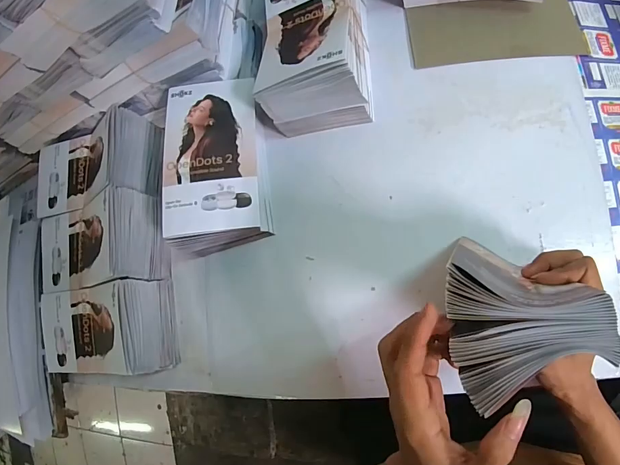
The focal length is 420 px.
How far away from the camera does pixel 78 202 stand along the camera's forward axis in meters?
0.486

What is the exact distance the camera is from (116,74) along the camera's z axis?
0.402m

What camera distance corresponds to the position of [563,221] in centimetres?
35.0

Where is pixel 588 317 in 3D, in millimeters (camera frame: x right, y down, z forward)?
(150, 44, 186)

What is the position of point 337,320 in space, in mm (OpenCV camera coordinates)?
(27, 88, 407)

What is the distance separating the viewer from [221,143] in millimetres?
421

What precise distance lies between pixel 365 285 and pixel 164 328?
0.240 metres

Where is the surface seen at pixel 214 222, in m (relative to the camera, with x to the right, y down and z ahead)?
(-0.093, -0.011, 0.394)

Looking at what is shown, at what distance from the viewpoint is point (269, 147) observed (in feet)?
1.541

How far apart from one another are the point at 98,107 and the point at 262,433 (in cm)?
110.9

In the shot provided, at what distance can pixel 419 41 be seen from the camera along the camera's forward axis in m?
0.435

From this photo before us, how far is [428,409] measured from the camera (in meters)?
0.222

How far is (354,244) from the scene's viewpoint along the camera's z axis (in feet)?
1.375

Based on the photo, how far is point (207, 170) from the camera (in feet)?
1.350
